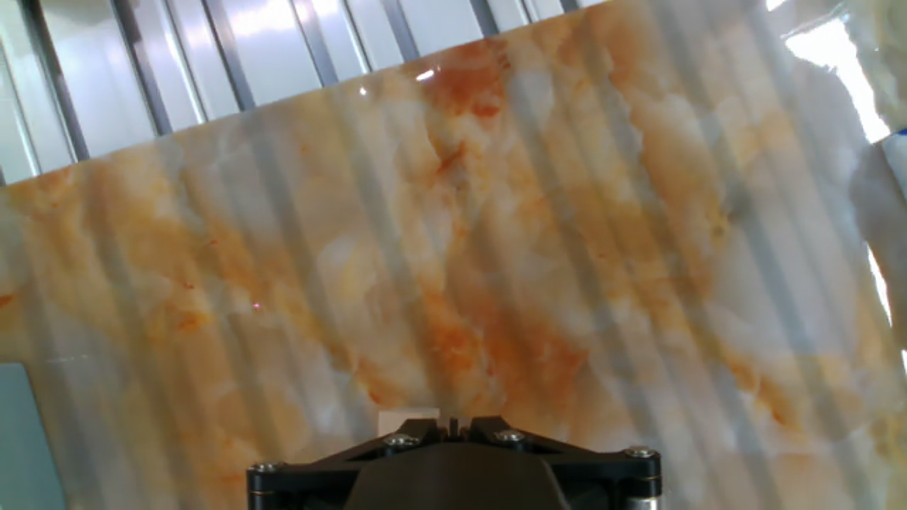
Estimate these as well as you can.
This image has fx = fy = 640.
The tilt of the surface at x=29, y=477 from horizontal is 87 deg.
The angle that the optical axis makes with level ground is 84 deg.
